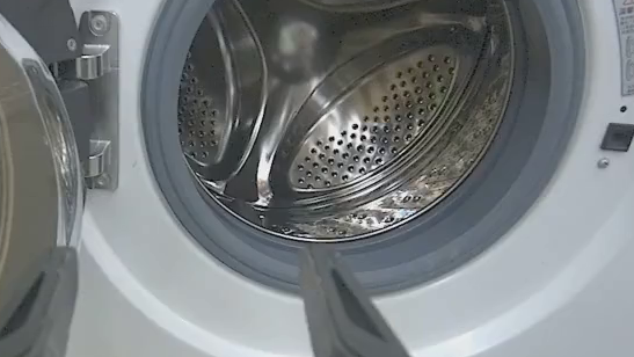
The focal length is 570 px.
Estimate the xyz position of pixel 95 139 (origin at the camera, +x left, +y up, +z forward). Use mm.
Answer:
(175, 32, 430)

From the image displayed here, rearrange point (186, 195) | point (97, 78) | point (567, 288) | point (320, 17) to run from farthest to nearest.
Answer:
point (320, 17) → point (567, 288) → point (186, 195) → point (97, 78)

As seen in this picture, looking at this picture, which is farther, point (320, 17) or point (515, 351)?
point (320, 17)

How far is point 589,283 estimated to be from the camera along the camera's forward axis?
20.80 inches

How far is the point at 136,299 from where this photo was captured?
479 millimetres

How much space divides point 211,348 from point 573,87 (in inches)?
14.42

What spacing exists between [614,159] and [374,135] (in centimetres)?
39.3

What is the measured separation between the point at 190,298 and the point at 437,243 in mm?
224

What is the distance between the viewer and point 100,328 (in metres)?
0.48

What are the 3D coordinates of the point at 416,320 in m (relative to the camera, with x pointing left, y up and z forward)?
(-0.089, -0.132, 0.541)

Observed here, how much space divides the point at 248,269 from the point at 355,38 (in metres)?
0.44

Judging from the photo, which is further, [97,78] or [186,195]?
[186,195]

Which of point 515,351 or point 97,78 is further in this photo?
point 515,351

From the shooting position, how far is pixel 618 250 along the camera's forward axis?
0.52 meters

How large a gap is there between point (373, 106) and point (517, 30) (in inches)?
15.26

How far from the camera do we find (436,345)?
1.807ft

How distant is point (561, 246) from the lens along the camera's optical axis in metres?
0.53

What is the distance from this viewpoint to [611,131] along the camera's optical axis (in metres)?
0.50

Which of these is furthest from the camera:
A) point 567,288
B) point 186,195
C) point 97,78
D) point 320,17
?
point 320,17

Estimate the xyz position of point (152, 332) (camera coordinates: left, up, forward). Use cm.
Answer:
(14.9, -14.0, 48.9)

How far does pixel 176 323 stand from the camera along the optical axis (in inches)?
19.66

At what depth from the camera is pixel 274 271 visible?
0.51 m
